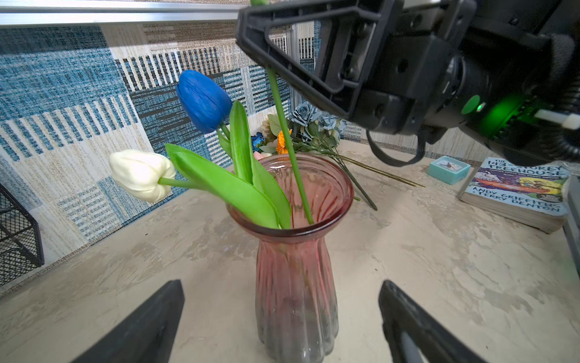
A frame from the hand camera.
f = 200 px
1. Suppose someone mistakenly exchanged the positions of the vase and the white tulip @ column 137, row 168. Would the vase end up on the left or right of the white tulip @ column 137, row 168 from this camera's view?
left
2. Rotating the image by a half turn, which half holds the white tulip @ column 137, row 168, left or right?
right
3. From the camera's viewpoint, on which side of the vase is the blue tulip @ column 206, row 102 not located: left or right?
right
